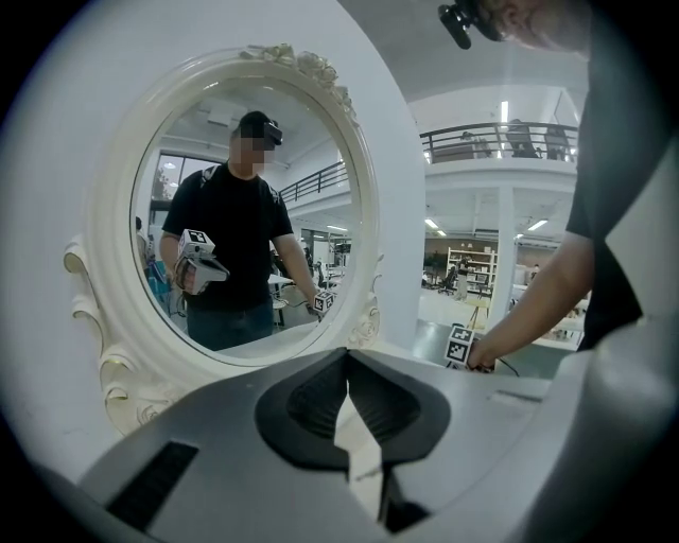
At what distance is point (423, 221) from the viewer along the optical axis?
0.987 meters

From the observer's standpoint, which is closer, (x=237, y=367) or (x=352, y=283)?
(x=237, y=367)

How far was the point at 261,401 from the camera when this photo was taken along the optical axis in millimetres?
48

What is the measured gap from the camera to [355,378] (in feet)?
0.307

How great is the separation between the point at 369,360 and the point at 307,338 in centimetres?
30.8

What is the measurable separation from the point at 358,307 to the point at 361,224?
22.7 cm

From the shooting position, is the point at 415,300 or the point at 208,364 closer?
the point at 208,364

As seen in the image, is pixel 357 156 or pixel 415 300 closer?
pixel 357 156

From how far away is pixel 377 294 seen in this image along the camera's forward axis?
0.504 metres

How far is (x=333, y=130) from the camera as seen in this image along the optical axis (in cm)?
32.7

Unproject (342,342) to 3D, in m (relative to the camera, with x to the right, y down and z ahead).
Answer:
(-0.001, 0.184, 0.392)

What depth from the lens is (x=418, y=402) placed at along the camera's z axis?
4.8 centimetres

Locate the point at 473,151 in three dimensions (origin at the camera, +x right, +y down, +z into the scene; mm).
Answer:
(2400, -2196, 2027)

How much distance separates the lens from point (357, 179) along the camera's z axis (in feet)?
1.297

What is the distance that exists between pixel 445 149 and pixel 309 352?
12.625 ft

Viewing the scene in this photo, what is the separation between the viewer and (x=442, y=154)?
7.842ft

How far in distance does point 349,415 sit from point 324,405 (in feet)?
0.953
